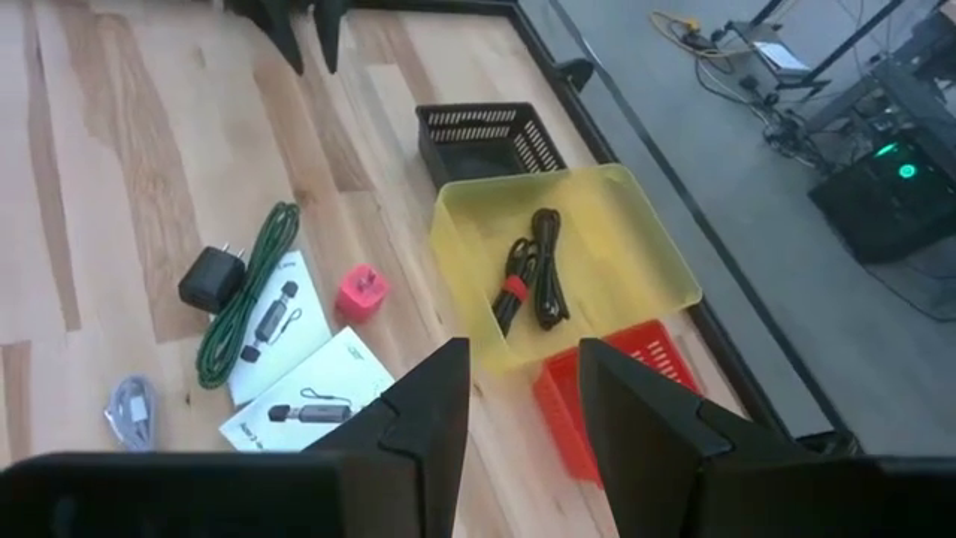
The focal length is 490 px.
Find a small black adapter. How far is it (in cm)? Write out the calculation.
Position in the image: (211, 283)
Edge pixels: (194, 306), (232, 254)
Span in the image = √((232 - 194)² + (306 - 254)²) = 64 px
Physical span ≈ 4.7 cm
Depth = focal length · physical span / span in the image = 490 · 4.7 / 64 = 36.0 cm
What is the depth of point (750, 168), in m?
2.559
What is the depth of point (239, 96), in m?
0.509
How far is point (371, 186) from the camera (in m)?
0.513
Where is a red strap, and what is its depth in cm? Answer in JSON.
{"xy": [513, 286], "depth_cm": 47.7}
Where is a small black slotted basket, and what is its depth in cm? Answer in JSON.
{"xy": [483, 139], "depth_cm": 59.6}
